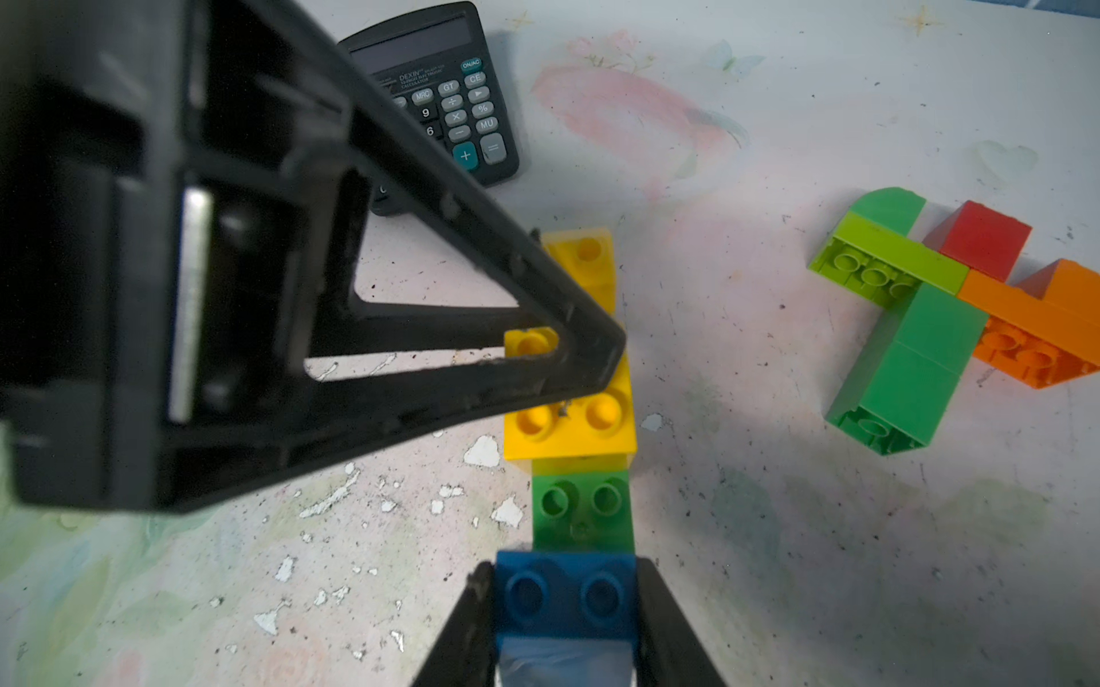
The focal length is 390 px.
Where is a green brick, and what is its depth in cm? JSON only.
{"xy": [582, 504], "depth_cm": 10.6}
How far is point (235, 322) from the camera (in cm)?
5.3
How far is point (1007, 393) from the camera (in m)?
0.210
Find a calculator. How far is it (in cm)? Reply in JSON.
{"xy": [421, 53], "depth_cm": 31.8}
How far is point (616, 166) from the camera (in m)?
0.297
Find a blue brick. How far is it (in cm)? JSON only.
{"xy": [559, 595], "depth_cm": 8.1}
